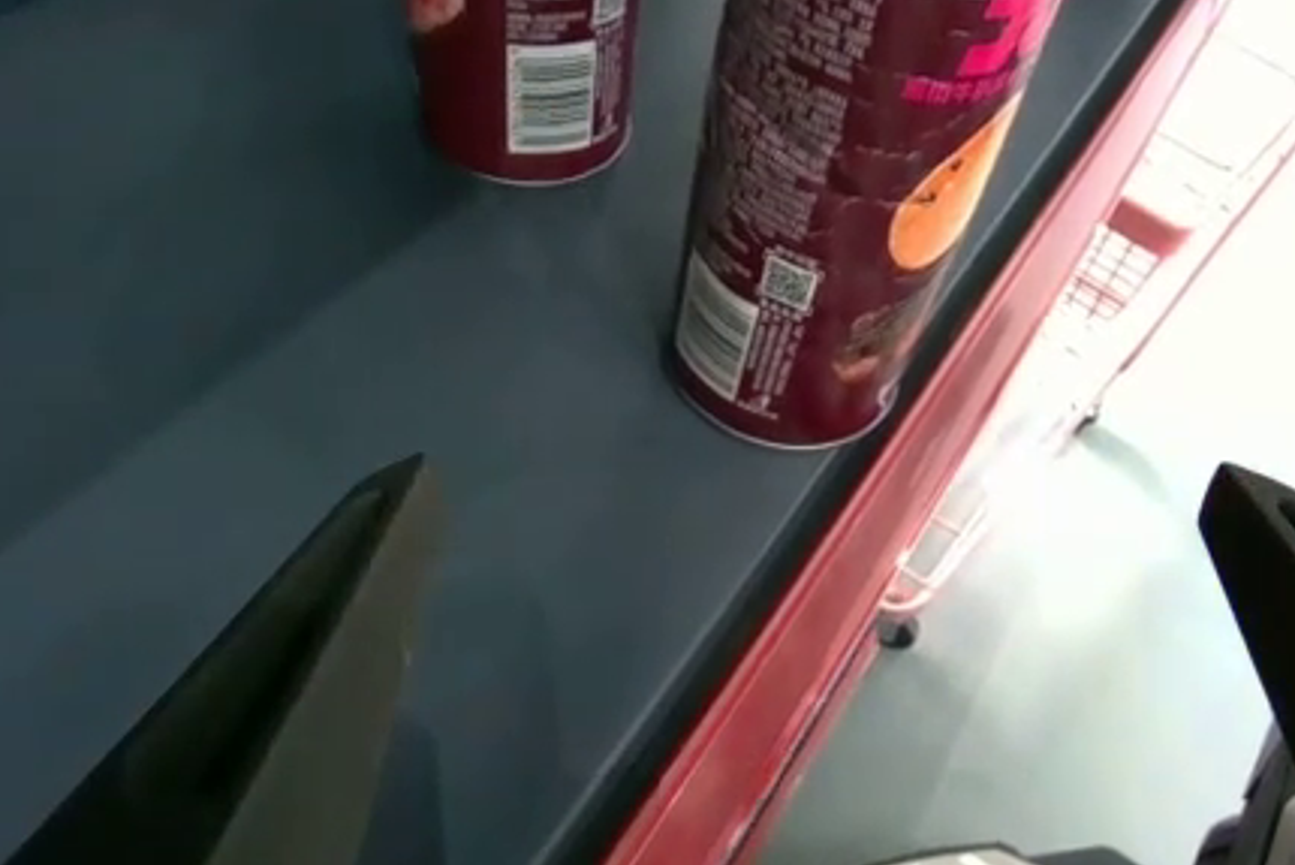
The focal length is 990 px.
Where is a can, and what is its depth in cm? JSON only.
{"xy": [871, 67], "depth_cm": 17.4}
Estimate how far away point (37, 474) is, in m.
0.22
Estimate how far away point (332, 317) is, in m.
0.26
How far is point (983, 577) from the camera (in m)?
1.38
